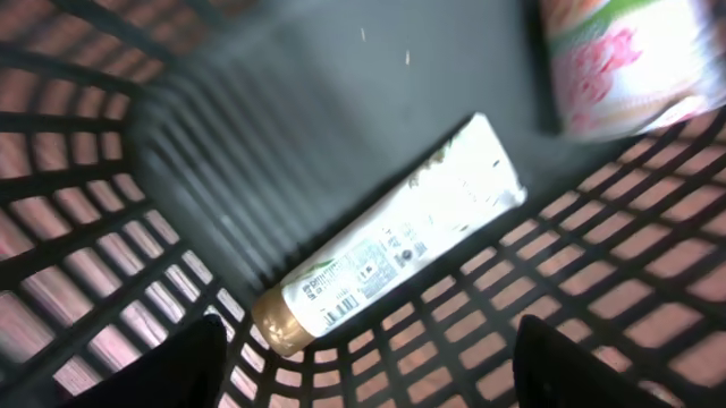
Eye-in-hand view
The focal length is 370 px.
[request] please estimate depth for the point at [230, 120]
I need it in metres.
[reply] The point at [230, 120] appears at a camera distance of 0.253 metres.
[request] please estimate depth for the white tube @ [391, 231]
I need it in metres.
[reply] The white tube @ [391, 231] appears at a camera distance of 0.247 metres.
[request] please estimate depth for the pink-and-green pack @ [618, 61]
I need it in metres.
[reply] The pink-and-green pack @ [618, 61] appears at a camera distance of 0.204 metres.
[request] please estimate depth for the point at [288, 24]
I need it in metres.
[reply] The point at [288, 24] appears at a camera distance of 0.244 metres.
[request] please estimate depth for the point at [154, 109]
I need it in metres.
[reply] The point at [154, 109] appears at a camera distance of 0.243 metres.
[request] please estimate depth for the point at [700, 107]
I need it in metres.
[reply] The point at [700, 107] appears at a camera distance of 0.194 metres.
